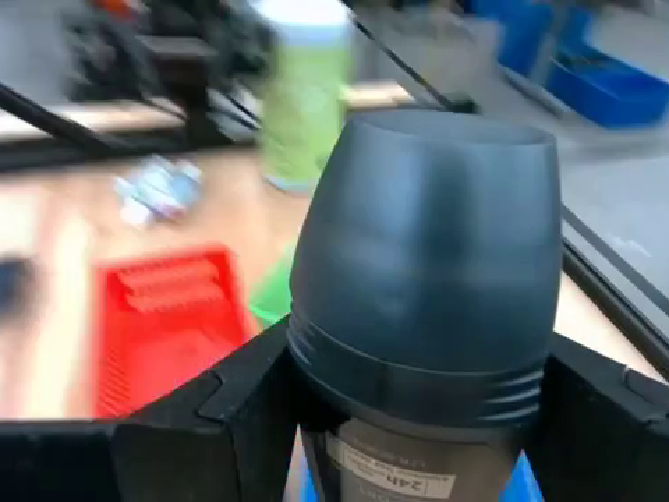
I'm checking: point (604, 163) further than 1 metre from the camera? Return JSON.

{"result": true}

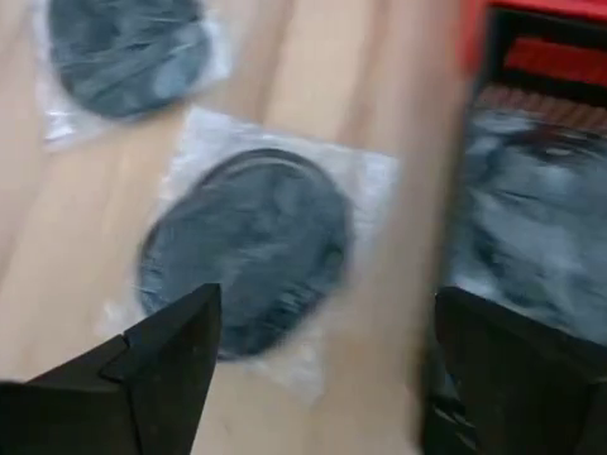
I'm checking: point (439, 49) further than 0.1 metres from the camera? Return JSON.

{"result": true}

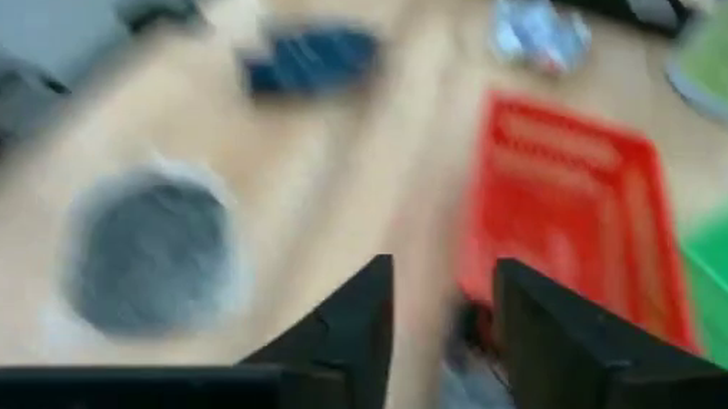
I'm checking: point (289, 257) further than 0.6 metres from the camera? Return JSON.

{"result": false}

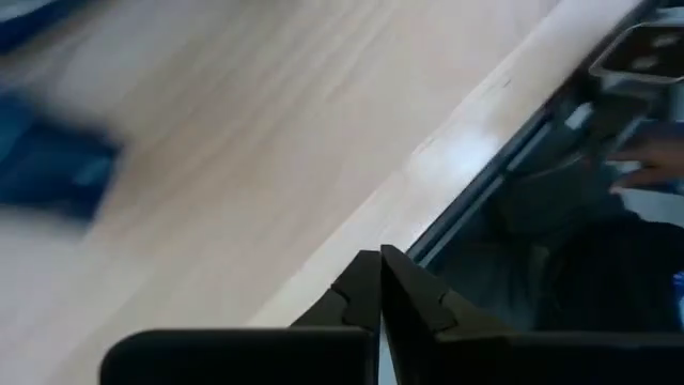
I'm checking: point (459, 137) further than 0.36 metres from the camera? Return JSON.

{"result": false}

